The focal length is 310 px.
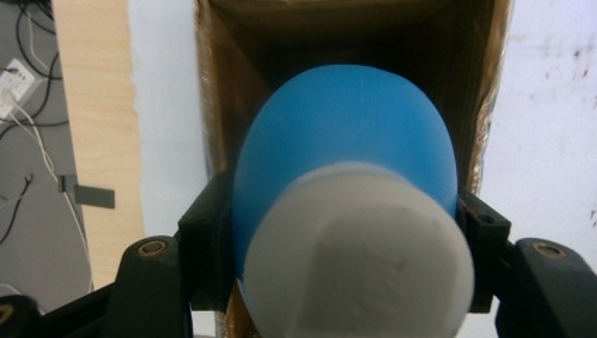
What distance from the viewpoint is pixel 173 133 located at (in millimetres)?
297

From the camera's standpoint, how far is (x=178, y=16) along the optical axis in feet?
0.88

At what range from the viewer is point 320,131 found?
0.08 meters

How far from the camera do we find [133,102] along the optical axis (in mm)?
300

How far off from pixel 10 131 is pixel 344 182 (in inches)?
58.77

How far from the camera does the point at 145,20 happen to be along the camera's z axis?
27.3 centimetres

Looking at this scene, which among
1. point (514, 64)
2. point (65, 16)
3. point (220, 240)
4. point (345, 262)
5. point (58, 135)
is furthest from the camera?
point (58, 135)

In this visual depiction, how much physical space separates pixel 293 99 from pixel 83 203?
0.36 metres

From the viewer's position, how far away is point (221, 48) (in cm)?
12.8

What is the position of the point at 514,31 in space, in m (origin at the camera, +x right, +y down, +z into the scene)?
(0.173, -0.111, 0.243)

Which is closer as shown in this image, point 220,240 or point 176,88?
point 220,240

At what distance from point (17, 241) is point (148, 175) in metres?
1.39

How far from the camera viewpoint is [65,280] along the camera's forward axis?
1281 mm

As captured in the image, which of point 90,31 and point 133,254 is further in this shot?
point 90,31

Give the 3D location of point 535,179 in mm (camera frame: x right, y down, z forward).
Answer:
(210, 9, 269)

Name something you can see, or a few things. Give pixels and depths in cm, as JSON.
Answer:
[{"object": "blue bottle", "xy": [345, 141], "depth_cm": 7.5}, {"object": "white cap", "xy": [359, 249], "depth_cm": 5.6}]

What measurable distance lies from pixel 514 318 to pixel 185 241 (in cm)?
7.9

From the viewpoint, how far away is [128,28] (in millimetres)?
280
